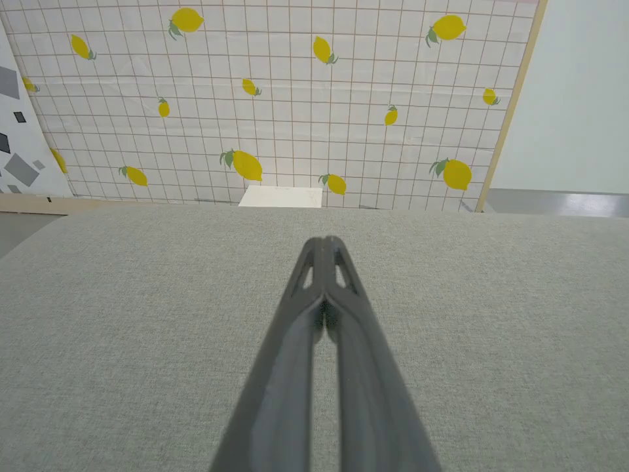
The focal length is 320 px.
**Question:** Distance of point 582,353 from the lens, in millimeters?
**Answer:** 234 mm

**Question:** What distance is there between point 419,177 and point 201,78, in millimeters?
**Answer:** 637 mm

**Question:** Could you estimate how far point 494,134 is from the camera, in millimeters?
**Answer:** 831 mm

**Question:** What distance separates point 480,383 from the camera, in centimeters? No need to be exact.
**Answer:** 22 cm

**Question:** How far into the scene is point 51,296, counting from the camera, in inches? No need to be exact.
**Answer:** 11 in

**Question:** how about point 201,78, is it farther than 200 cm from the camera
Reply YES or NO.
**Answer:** NO

